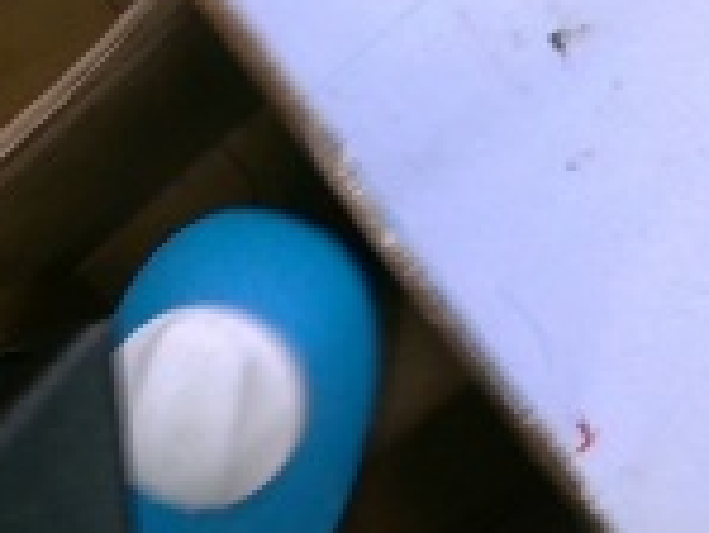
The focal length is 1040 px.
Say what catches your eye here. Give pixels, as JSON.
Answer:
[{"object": "blue bottle", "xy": [292, 368]}]

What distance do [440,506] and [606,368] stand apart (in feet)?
0.248

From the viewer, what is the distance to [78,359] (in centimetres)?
9.3

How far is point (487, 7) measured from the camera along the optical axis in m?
0.360

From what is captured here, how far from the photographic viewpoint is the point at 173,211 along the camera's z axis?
36.3 centimetres

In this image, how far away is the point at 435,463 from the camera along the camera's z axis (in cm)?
35.6

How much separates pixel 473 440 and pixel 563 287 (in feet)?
0.202

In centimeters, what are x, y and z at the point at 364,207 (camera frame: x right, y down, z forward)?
(0.2, -1.1, 19.5)

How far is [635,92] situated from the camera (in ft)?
1.166

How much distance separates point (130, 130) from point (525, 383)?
16.6 centimetres

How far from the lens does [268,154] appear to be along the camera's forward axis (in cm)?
36.0

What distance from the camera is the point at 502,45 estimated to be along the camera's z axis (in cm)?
35.9

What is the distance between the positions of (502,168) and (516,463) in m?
0.102

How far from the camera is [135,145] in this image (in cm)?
27.5

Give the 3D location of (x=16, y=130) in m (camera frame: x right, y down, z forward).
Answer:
(-0.062, -0.025, 0.198)
